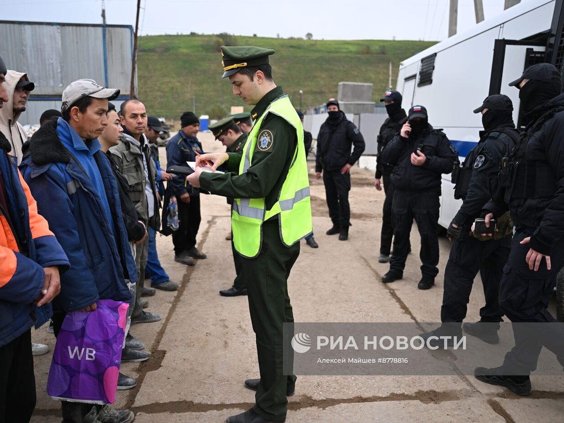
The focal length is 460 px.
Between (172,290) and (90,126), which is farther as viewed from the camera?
(172,290)

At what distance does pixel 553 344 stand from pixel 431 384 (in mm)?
814

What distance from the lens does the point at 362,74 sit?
6960cm

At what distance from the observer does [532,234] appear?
277 cm

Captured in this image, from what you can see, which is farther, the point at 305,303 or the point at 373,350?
the point at 305,303

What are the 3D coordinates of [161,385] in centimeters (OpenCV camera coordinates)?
(-83, 119, 314)

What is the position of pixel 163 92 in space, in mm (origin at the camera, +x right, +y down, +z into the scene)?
(-15782, -15877, 61093)

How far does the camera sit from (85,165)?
2.50 meters

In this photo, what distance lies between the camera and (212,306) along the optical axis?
180 inches

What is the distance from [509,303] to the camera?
2.88 m

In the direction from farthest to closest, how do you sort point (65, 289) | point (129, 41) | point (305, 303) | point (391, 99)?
point (129, 41) → point (391, 99) → point (305, 303) → point (65, 289)

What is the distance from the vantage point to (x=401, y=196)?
5103mm

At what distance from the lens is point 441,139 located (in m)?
4.87

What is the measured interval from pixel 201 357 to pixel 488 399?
2.04 metres

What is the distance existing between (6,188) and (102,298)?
84 cm

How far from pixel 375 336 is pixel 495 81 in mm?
2635

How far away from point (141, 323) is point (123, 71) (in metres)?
11.8

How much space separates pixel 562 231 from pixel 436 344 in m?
1.50

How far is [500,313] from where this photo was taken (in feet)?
12.3

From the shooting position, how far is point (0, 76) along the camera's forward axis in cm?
188

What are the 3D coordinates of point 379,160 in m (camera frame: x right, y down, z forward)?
(1.37, -0.72, 6.39)

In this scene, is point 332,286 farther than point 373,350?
Yes

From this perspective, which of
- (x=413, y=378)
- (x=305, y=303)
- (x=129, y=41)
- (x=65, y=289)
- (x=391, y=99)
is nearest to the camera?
(x=65, y=289)
